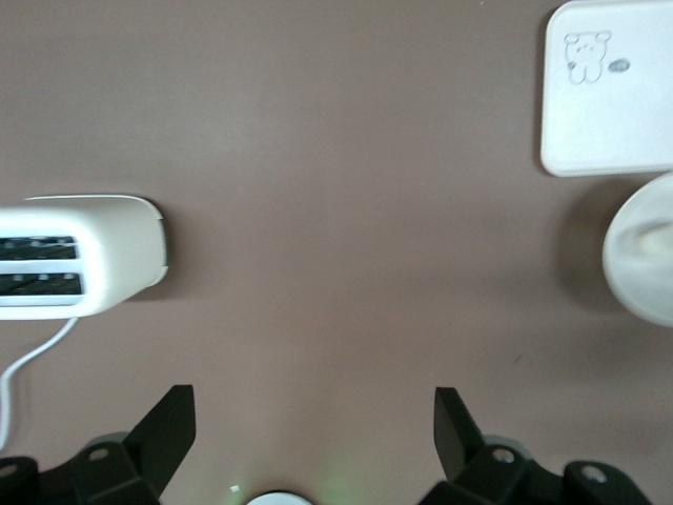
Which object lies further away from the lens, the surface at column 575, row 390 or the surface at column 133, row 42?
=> surface at column 575, row 390
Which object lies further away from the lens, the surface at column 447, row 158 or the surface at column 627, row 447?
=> surface at column 627, row 447
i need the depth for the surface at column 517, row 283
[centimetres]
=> 60.9
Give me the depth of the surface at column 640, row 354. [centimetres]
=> 63.1
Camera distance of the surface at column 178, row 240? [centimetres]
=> 60.2
